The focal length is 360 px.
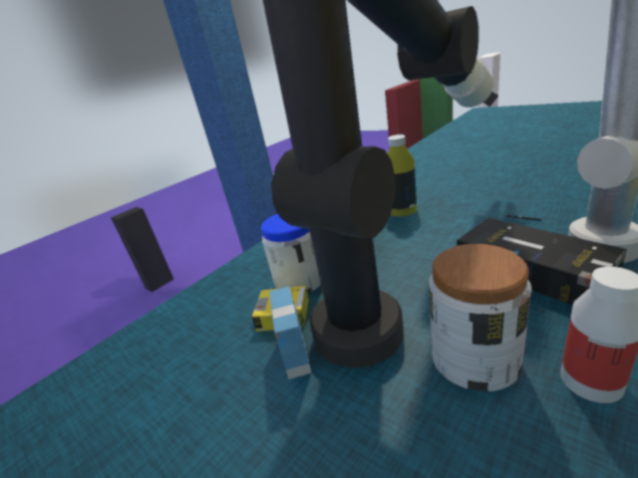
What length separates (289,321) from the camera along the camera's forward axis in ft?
1.21

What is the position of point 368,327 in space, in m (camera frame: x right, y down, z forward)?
(0.054, 0.096, 0.387)

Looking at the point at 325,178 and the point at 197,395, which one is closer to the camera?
the point at 325,178

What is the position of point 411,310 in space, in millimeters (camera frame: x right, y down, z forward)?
(117, 91, 451)

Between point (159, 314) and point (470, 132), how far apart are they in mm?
1043

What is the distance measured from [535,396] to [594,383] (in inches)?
1.85

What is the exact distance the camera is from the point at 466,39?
47.1 centimetres

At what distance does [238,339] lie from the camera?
46.1 centimetres

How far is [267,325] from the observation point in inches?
18.12

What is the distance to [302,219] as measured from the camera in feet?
1.10

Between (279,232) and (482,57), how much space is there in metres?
1.95

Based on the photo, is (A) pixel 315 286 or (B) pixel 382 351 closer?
(B) pixel 382 351

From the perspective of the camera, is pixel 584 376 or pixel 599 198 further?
pixel 599 198

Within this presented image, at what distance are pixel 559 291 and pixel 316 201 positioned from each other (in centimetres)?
31.6

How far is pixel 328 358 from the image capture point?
39.2 cm

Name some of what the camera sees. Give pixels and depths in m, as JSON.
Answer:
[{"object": "box", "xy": [289, 333], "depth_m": 0.360}, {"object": "bottle", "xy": [403, 177], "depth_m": 0.656}, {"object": "jar", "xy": [478, 316], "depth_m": 0.290}]

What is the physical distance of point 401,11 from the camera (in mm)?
366

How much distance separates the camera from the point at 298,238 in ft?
1.58
